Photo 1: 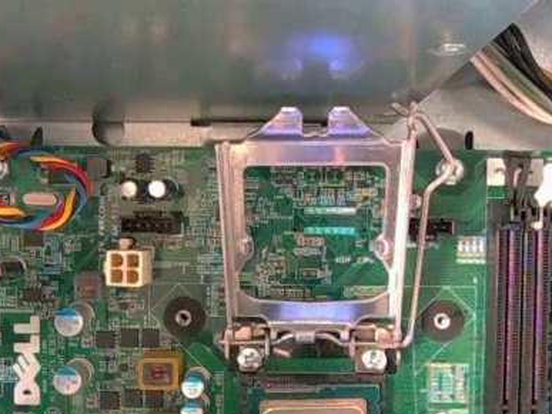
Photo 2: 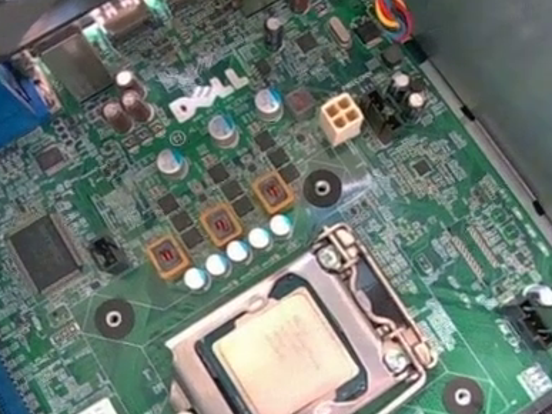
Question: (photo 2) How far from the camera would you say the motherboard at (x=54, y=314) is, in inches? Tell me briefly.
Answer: 6.6 inches from the camera.

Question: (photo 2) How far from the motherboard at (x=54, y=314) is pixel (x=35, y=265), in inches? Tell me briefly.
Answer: Around 0.6 inches.

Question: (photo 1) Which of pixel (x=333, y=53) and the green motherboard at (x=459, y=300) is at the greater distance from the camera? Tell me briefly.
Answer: The green motherboard at (x=459, y=300) sits farther back.

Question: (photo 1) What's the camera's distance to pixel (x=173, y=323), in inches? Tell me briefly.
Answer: Approximately 6.4 inches.

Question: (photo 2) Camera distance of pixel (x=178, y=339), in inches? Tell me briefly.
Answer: Depth: 6.4 inches.

